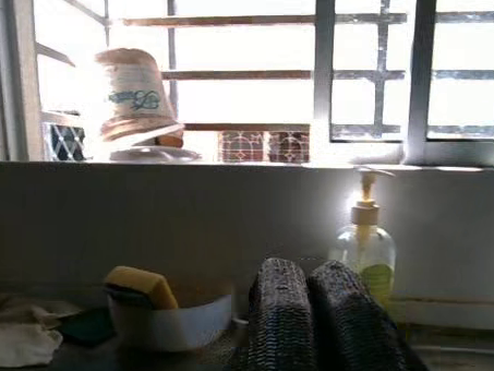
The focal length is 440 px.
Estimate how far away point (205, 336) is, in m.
0.46
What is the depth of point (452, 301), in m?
0.53
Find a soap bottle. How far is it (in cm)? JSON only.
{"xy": [363, 254], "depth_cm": 46.1}
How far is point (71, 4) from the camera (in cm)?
74.5
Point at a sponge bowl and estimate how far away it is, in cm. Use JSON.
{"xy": [168, 314], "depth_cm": 43.6}
